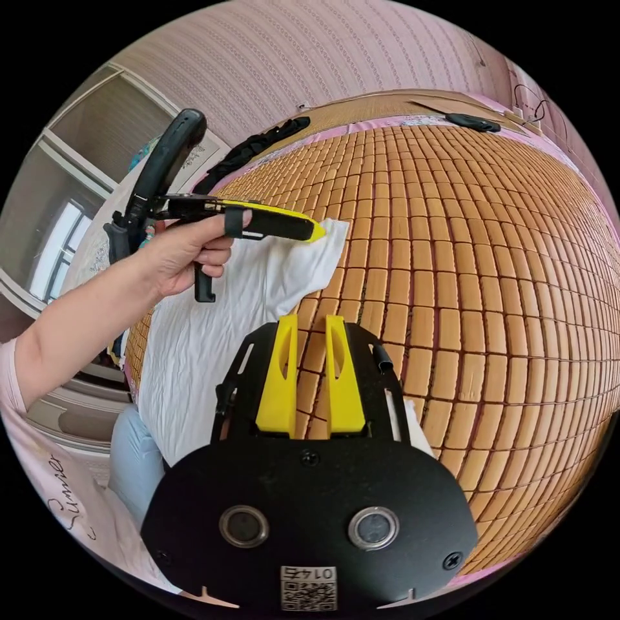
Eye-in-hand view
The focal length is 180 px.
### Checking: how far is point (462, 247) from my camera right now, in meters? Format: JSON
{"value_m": 0.139}

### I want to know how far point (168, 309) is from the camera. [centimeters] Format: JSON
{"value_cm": 37.9}

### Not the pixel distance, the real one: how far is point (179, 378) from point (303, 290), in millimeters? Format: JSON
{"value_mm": 273}

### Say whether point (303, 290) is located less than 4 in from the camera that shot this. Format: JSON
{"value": false}

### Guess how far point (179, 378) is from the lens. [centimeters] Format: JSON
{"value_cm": 26.4}

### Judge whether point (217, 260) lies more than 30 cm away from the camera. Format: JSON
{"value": false}

